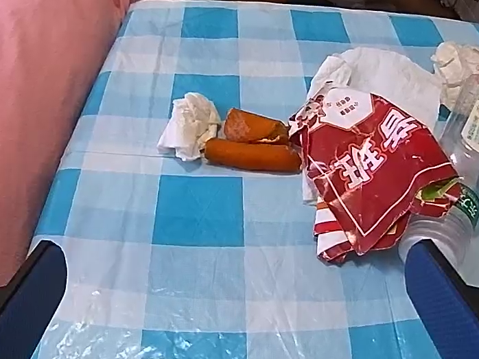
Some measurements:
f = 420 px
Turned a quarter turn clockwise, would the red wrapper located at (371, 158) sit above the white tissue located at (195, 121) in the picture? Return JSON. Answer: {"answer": "no"}
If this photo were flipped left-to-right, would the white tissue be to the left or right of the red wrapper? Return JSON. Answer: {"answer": "right"}
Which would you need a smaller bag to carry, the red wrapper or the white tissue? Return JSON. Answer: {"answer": "the white tissue"}
